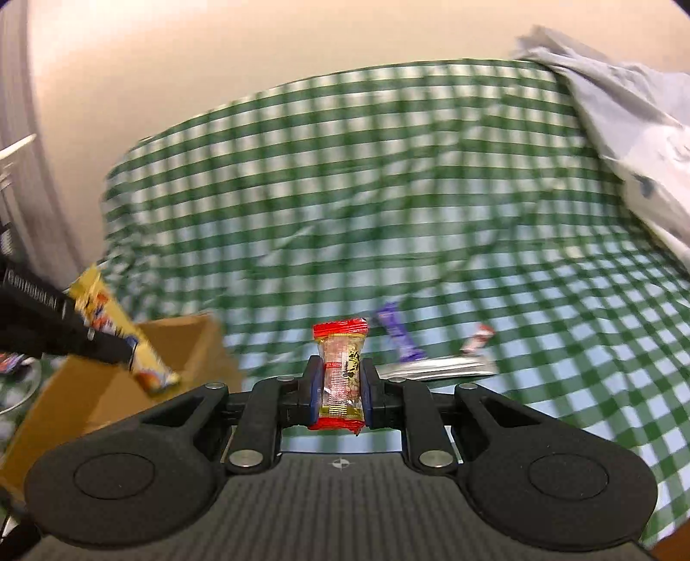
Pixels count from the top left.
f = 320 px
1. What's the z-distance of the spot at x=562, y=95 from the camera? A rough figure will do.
The spot at x=562, y=95 lies at roughly 52 cm from the camera.
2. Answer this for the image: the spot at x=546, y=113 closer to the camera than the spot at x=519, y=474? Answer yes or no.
No.
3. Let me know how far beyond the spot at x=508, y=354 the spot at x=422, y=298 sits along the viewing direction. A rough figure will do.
Subtracting the depth of the spot at x=508, y=354 from that of the spot at x=422, y=298 gives 15 cm.
